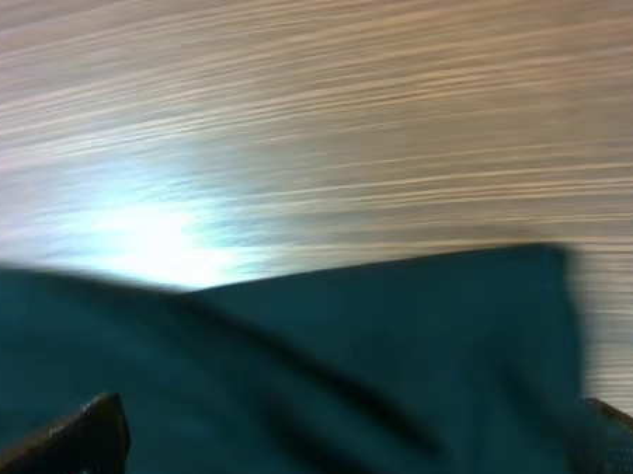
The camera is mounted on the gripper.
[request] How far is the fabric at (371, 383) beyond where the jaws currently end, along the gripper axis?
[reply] Something like 81 millimeters.
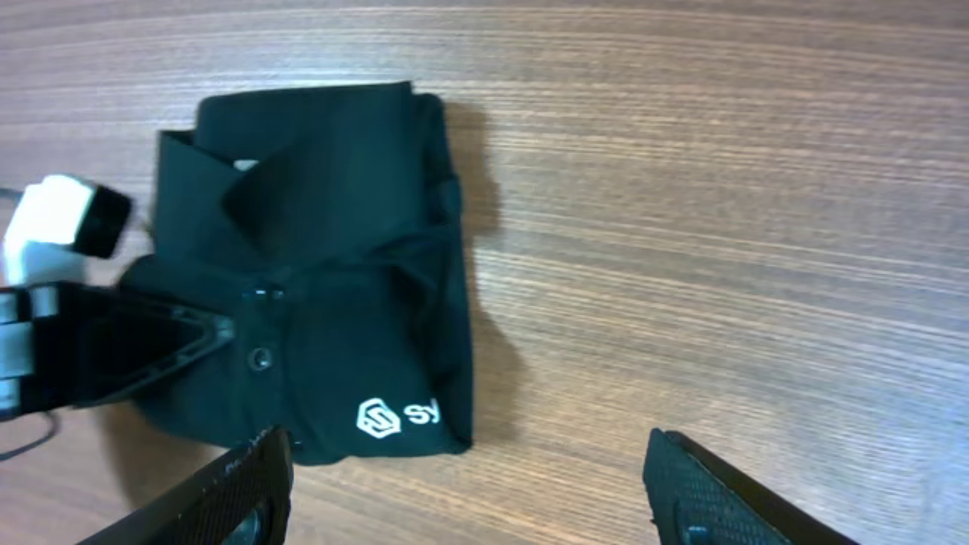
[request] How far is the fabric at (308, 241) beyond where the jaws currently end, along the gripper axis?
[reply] Something like 166 millimeters.
